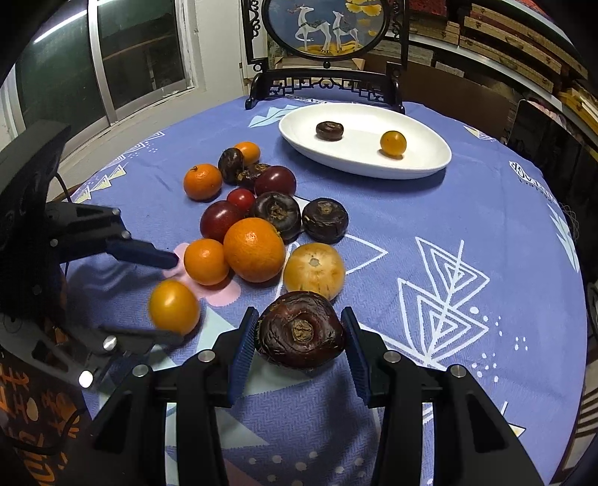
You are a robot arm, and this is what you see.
Which is the more distant of the spot at pixel (145, 214) and the spot at pixel (210, 335)? Answer in a sentence.
Answer:
Measured from the camera, the farther of the spot at pixel (145, 214) and the spot at pixel (210, 335) is the spot at pixel (145, 214).
Could you figure out which of the spot at pixel (298, 191) and the spot at pixel (261, 311) is farther away? Answer in a sentence.
Answer:
Of the spot at pixel (298, 191) and the spot at pixel (261, 311), the one sitting further away is the spot at pixel (298, 191).
How far is the spot at pixel (215, 372) from me, looking through this camera? In centimetres, please. Round it. Answer in a sentence.
Answer:
The depth of the spot at pixel (215, 372) is 7 centimetres.
How far does the camera sit from the spot at pixel (279, 294)? In centimetres, please. Round it. Answer in a sentence.
Answer:
The distance between the camera and the spot at pixel (279, 294) comes out to 16 centimetres.
how far is the spot at pixel (302, 407) from the spot at pixel (261, 311) in real life
In centimetres, please. Round it. Answer in a sentence.
Answer:
Measured point to point, the spot at pixel (261, 311) and the spot at pixel (302, 407) are 7 centimetres apart.
How far off is the spot at pixel (302, 407) from whoever took this picture? In centimetres, please. Round it. Answer in a sentence.
Answer:
From the lens, the spot at pixel (302, 407) is about 11 centimetres away.
